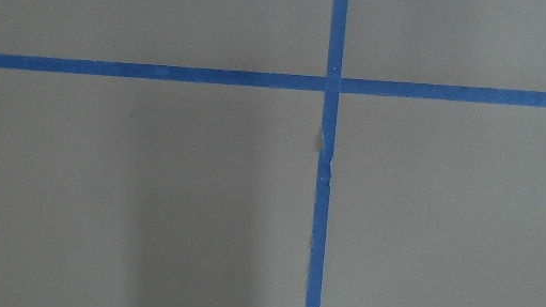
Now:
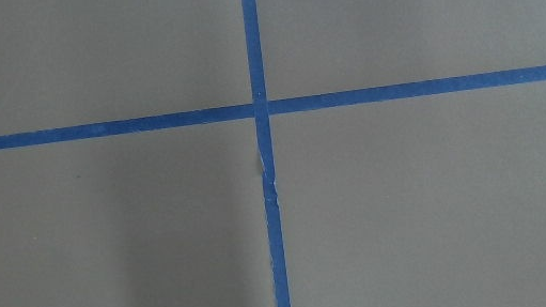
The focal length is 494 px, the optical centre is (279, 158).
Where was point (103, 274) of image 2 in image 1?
[137, 219]
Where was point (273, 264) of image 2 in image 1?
[312, 244]
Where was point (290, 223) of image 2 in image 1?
[338, 206]
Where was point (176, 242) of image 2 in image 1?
[219, 202]
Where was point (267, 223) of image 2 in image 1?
[315, 201]
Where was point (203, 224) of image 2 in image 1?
[249, 189]
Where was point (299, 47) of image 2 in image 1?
[385, 29]
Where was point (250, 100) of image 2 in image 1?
[324, 73]
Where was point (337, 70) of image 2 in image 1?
[419, 60]
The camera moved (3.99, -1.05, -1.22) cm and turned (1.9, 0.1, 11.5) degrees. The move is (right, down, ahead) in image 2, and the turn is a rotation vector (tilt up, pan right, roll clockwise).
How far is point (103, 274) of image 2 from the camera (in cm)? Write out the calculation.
In image 1: (137, 219)
Lens distortion: small
Corrected for the turn = (137, 219) rotated by (-1.9, -0.1, -11.5) degrees = (152, 263)
Disparity in x = 152 - 103 = 49 px
Pixels from centre = 152 - 279 = -127 px
Depth = (focal length * move right - pixels from centre * move ahead) / disparity = (494 * 3.99 - (-127) * (-1.22)) / 49 = (1971.06 - 154.94) / 49 = 1816.12 / 49 = 37.1 cm
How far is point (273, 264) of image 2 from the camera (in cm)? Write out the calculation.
In image 1: (312, 244)
Lens distortion: small
Corrected for the turn = (312, 244) rotated by (-1.9, -0.1, -11.5) degrees = (330, 253)
Disparity in x = 330 - 273 = 57 px
Pixels from centre = 330 - 279 = 51 px
Depth = (focal length * move right - pixels from centre * move ahead) / disparity = (494 * 3.99 - 51 * (-1.22)) / 57 = (1971.06 - (-62.22)) / 57 = 2033.28 / 57 = 35.7 cm
